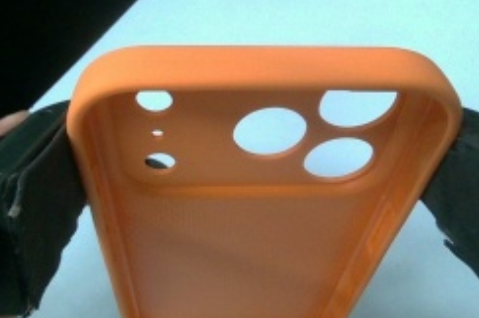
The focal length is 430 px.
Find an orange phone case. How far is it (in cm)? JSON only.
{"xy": [246, 232], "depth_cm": 10.7}
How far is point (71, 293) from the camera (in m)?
0.30
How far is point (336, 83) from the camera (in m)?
0.07
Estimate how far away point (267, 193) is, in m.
0.10
